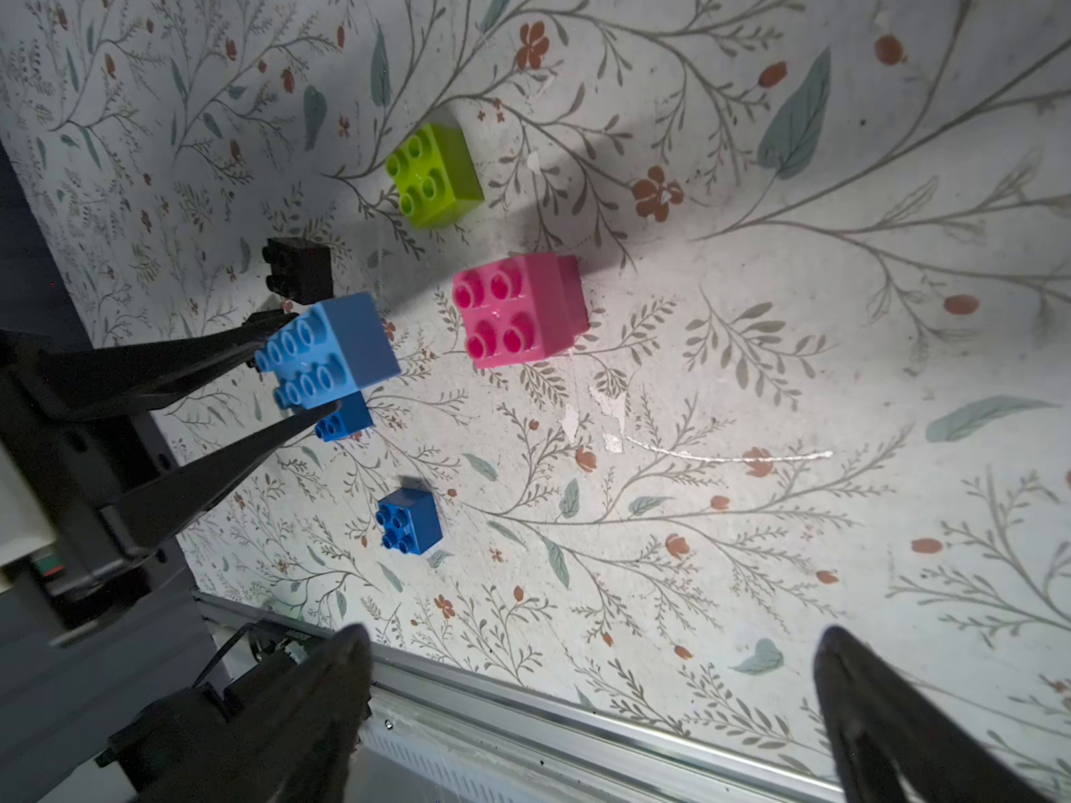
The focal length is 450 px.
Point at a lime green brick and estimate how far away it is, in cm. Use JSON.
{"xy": [432, 168], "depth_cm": 19.5}
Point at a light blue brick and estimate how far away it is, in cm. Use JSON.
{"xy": [329, 355], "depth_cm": 16.4}
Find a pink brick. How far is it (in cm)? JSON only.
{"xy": [521, 302], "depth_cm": 14.4}
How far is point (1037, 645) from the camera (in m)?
0.150
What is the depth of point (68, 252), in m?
0.496
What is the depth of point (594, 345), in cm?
20.2
